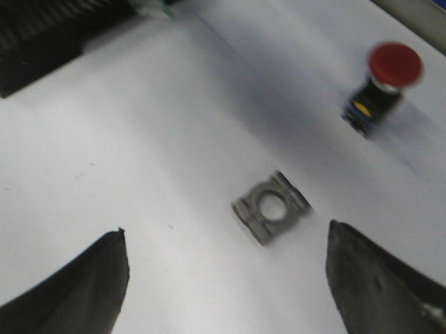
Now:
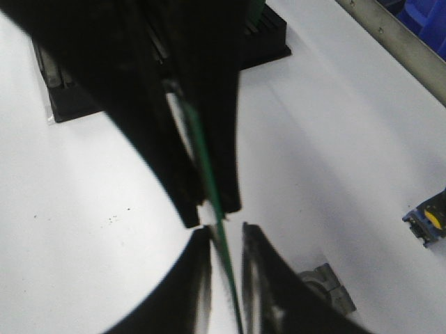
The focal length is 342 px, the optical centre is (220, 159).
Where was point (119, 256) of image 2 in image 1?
[92, 205]
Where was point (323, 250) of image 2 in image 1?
[274, 160]
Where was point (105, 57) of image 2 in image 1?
moved
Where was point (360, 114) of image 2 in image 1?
[294, 29]
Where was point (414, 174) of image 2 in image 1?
[349, 74]
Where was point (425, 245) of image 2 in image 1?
[364, 135]
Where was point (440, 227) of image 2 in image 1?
[370, 115]
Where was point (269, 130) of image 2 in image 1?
[210, 63]
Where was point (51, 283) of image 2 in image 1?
[36, 241]
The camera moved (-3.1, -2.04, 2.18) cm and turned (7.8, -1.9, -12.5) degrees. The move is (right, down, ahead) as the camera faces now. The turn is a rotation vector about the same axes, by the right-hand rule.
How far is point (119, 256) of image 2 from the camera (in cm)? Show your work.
Same point in image 1: (92, 205)
Lens distortion: small
Corrected for the turn = (92, 205) rotated by (-7.8, 1.9, 12.5) degrees = (90, 224)
Parallax in y = 224 − 256 = -32 px
Pixels from centre = 224 − 159 = 65 px
Depth = (focal length × move down − pixels from centre × move ahead) / parallax = (342 × (-2.04) − 65 × 2.18) / (-32) = (-697.68 − 141.7) / (-32) = -839.38 / (-32) = 26.2 cm
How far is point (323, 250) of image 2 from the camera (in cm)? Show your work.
Same point in image 1: (274, 160)
Lens distortion: small
Corrected for the turn = (274, 160) rotated by (-7.8, 1.9, 12.5) degrees = (280, 220)
Parallax in x = 280 − 323 = -43 px
Pixels from centre = 280 − 220 = 60 px
Depth = (focal length × move right − pixels from centre × move ahead) / parallax = (342 × (-3.1) − 60 × 2.18) / (-43) = (-1060.2 − 130.8) / (-43) = -1191 / (-43) = 27.7 cm
